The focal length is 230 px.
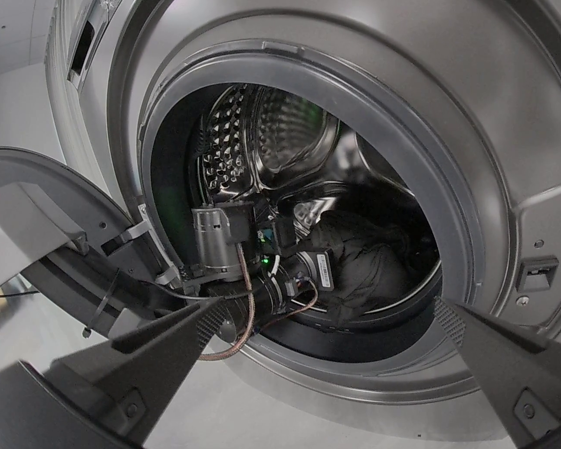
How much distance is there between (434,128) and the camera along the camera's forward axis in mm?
75

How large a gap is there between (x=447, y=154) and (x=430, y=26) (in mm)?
55

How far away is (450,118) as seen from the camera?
7.0cm

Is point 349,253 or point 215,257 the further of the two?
point 349,253

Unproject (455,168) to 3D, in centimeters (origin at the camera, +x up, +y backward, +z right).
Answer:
(2.3, -7.7, 7.6)

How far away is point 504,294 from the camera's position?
0.091 m

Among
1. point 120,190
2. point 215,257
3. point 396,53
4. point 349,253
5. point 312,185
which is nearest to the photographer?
point 396,53

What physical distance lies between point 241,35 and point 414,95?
0.319 ft

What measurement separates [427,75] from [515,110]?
4.0 centimetres

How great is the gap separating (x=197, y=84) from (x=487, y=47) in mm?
158

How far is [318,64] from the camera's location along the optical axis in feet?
0.280

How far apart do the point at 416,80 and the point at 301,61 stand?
0.179ft

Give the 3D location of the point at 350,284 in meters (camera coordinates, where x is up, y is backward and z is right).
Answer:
(-0.094, -0.327, 0.103)

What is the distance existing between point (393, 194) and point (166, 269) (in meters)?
0.397

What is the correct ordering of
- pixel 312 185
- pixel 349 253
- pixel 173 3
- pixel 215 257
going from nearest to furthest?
pixel 173 3 → pixel 215 257 → pixel 349 253 → pixel 312 185

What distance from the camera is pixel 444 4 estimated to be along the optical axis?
0.142 feet

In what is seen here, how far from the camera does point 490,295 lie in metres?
0.096

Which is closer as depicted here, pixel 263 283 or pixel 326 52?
pixel 326 52

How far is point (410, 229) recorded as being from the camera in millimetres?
348

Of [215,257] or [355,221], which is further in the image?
[355,221]

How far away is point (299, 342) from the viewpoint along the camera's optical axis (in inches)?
11.26

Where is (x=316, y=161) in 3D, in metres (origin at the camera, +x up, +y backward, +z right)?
(0.129, -0.440, 0.072)

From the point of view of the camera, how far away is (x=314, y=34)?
8.0cm
